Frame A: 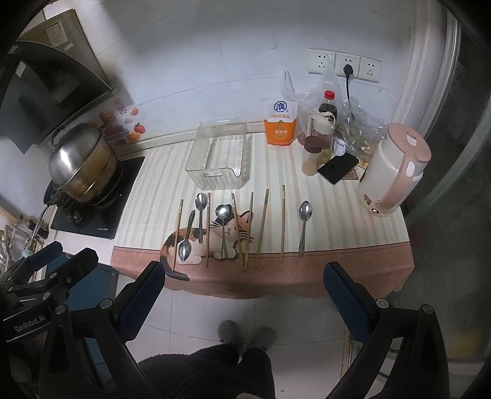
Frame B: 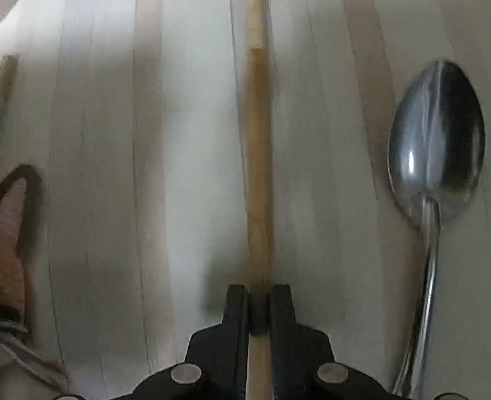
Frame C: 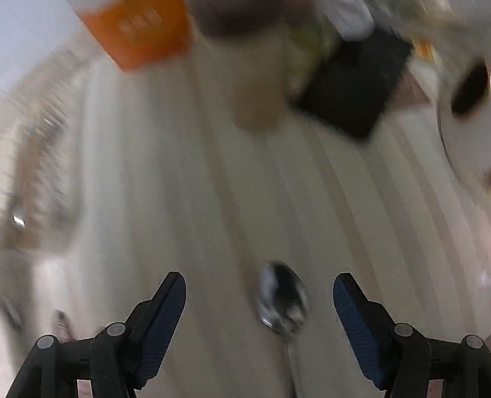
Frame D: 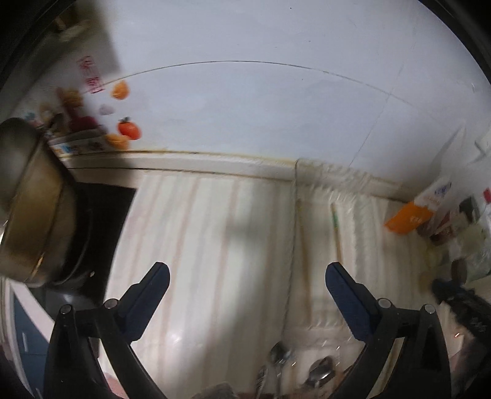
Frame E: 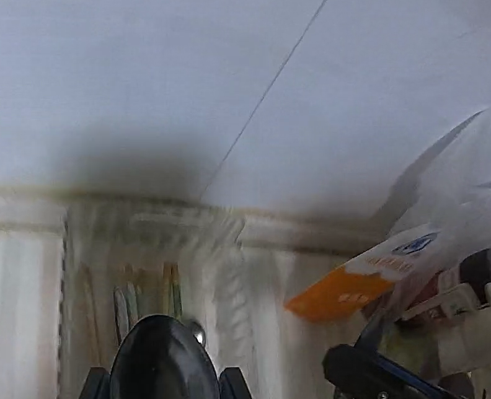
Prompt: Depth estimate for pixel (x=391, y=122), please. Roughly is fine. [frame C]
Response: Roughly 18 cm.

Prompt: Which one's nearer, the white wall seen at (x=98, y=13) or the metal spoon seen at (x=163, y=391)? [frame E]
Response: Pretty sure it's the metal spoon.

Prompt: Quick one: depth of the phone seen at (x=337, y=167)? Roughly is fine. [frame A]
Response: About 55 cm from the camera.

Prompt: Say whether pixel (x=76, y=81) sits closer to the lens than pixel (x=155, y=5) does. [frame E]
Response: no

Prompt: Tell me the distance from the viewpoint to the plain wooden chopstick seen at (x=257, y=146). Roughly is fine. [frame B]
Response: It's 14 cm away.

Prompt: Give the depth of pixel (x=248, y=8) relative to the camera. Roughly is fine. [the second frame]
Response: 15 cm.

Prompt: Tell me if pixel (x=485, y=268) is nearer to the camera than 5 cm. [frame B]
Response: no

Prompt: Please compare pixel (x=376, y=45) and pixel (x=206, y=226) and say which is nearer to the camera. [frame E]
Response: Pixel (x=376, y=45) is nearer.

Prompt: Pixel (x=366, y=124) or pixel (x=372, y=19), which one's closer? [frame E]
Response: Should be pixel (x=372, y=19).

